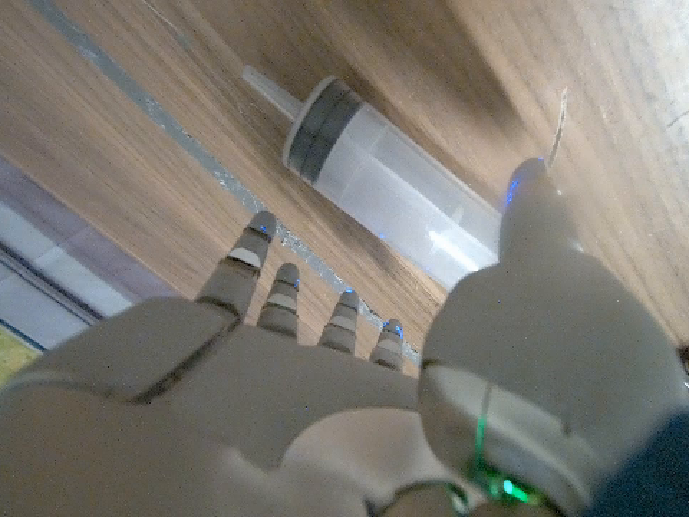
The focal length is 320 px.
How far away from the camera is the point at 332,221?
0.24 meters

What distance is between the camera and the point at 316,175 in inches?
6.18

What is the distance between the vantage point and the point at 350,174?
150 millimetres

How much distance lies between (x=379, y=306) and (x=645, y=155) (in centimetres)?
20.4

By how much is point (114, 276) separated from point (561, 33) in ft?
1.59

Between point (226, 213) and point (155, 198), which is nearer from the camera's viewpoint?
point (226, 213)

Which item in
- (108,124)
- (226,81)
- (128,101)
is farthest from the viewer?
(108,124)

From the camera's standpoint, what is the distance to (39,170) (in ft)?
1.27

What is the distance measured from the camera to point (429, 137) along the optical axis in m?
0.17

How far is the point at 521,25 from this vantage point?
124 mm

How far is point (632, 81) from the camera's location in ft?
0.39

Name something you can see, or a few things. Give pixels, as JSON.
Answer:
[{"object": "clear barrel", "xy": [392, 194]}]

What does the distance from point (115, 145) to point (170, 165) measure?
54mm

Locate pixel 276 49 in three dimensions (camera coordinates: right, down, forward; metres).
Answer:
(-0.035, -0.102, 0.179)

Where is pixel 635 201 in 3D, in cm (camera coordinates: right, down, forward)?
(14.3, -2.6, 14.2)

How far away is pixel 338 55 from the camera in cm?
16.6

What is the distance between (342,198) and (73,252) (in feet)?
1.32

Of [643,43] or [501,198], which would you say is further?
[501,198]
